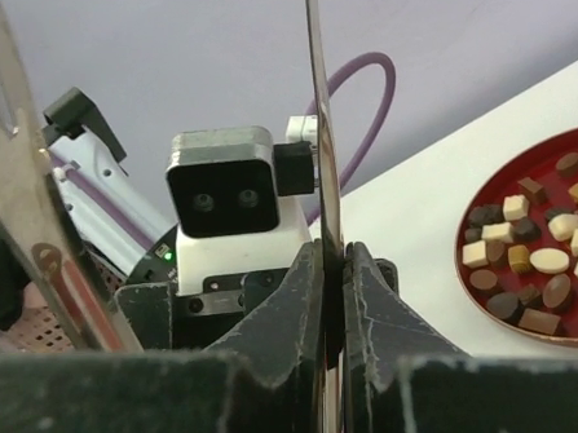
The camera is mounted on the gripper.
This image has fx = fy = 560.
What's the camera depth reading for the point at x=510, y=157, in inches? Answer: 28.8 inches
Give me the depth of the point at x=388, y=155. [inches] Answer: 36.0 inches
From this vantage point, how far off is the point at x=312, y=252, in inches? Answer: 5.2 inches
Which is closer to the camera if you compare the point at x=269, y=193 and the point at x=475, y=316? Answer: The point at x=269, y=193
